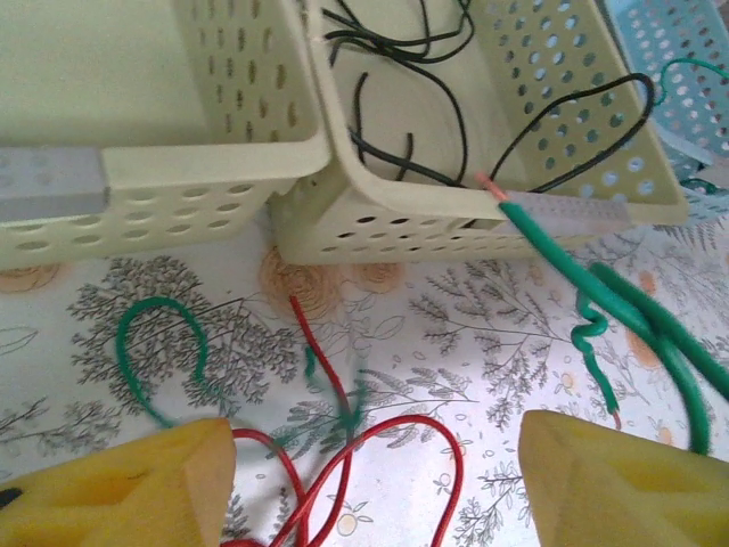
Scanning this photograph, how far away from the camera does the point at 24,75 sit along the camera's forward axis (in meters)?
0.17

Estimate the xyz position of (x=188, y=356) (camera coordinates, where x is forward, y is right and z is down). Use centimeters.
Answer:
(16.9, -6.9, 3.1)

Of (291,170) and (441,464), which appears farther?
(441,464)

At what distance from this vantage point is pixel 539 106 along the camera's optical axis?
30.4 cm

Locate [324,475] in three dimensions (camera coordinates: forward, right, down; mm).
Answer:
(171, -17, 78)

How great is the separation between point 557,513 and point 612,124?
25.6cm

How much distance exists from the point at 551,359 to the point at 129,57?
10.69 inches

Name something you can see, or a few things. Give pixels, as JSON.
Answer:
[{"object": "single cable", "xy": [570, 268]}]

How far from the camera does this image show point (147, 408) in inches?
6.17

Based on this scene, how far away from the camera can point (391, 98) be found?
0.27 m

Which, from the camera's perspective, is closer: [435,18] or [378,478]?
[378,478]

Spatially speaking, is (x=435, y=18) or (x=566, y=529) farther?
(x=435, y=18)

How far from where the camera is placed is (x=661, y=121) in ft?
1.45

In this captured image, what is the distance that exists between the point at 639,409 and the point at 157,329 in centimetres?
29.3

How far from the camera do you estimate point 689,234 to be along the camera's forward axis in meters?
0.41

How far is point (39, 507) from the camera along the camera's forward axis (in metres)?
0.06

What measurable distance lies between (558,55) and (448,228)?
0.631ft

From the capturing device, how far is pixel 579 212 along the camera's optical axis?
17.7cm
